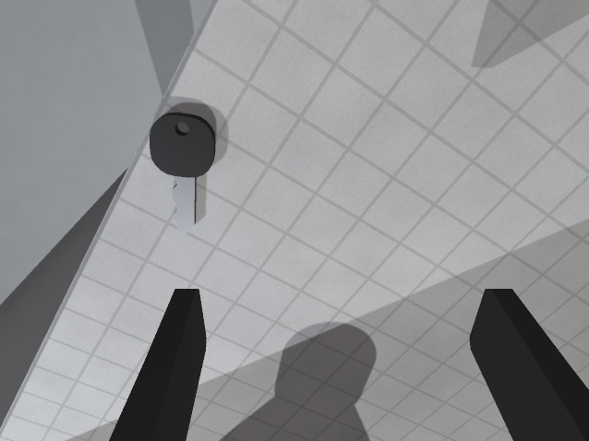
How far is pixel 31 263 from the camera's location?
1246mm

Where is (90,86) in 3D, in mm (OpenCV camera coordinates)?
(-498, -328, 1007)

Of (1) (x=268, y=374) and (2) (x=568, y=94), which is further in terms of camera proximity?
(1) (x=268, y=374)

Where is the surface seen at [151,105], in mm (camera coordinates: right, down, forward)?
(-357, -288, 1033)

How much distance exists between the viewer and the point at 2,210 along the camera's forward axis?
1161 millimetres

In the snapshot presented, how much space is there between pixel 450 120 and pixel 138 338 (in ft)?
0.441

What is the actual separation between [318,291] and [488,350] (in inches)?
3.04

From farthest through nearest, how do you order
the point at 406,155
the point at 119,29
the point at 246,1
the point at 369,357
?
the point at 119,29
the point at 369,357
the point at 406,155
the point at 246,1

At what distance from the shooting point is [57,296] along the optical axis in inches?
15.76

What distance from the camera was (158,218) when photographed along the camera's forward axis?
0.134 m

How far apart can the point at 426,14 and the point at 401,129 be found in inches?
1.21

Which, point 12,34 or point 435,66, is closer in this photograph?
point 435,66

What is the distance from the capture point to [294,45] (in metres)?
0.110

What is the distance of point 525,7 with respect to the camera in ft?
0.352

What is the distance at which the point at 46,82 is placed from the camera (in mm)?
1001

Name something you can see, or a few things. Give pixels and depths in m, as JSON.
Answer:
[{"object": "key", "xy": [183, 159], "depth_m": 0.121}]

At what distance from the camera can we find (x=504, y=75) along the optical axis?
0.378 feet

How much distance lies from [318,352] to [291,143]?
0.285 ft
